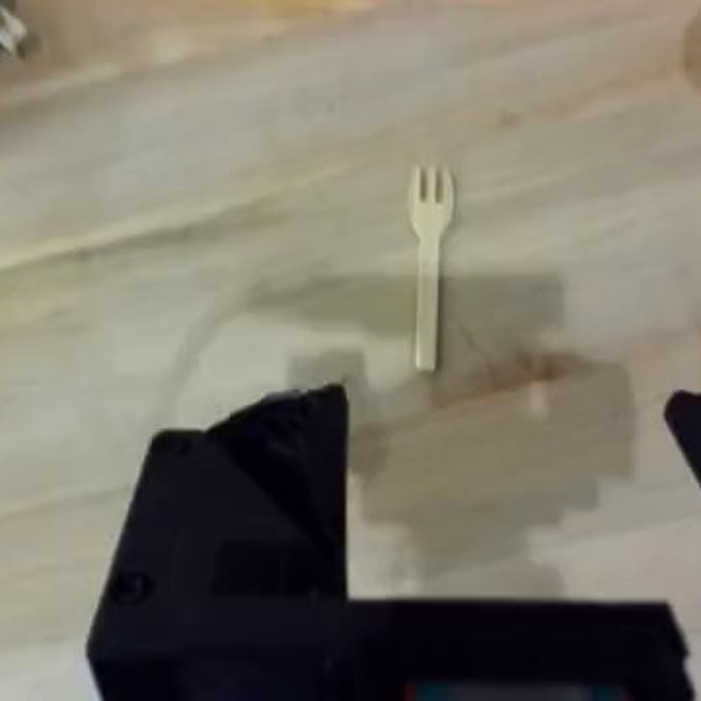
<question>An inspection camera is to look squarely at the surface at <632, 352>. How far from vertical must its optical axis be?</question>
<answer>Approx. 0°.</answer>
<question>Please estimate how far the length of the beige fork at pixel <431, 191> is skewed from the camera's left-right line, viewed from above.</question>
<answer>Approx. 90°.</answer>
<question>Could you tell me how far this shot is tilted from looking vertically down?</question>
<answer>Approx. 3°.</answer>
